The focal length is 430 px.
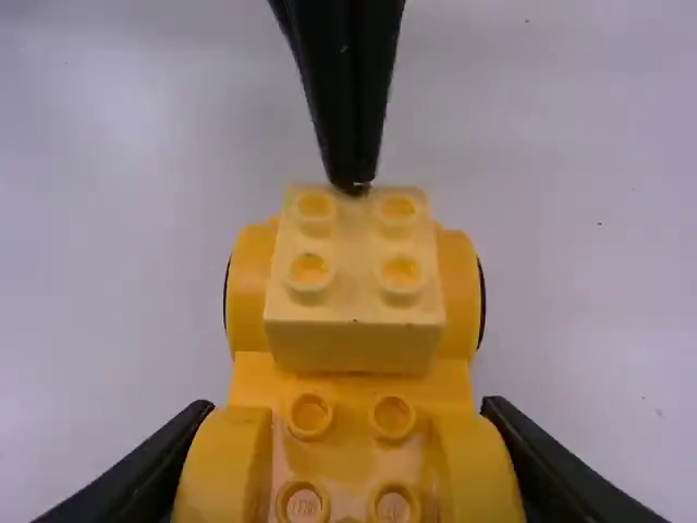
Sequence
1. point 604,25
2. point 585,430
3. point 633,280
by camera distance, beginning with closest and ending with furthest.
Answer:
point 585,430, point 633,280, point 604,25

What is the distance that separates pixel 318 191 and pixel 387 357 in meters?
0.037

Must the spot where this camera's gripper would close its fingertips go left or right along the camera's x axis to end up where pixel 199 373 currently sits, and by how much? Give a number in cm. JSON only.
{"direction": "left", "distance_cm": 4.1}

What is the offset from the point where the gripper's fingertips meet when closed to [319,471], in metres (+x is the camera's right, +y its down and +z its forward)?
(-0.006, 0.003, -0.017)

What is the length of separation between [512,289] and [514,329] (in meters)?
0.014

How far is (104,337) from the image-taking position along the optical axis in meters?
0.120

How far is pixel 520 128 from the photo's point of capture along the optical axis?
0.589 ft

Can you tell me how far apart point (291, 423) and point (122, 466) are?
1.11 inches

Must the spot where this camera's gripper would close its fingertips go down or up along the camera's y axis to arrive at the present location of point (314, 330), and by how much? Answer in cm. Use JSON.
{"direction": "up", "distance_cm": 2.4}

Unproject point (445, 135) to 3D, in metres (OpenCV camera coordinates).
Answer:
(0.040, -0.054, 0.176)

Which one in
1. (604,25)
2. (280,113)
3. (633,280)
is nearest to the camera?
(633,280)

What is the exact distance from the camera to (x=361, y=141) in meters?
0.084

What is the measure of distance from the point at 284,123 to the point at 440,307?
0.130 meters

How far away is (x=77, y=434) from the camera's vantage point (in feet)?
0.342

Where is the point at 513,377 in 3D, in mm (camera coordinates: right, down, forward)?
(44, 30, 115)

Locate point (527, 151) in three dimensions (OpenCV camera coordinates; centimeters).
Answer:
(7.1, -4.6, 17.0)

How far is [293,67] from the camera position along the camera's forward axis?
205 millimetres

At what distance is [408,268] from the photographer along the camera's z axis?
79mm

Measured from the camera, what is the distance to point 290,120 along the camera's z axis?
0.590 feet

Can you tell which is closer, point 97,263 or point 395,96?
point 97,263

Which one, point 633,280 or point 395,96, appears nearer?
point 633,280

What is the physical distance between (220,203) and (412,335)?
0.100 m

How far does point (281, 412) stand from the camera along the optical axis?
0.275ft

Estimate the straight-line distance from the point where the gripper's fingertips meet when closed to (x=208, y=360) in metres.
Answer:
0.046

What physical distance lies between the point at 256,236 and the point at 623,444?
0.339 ft

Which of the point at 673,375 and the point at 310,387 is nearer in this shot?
the point at 310,387

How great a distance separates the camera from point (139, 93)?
0.623ft
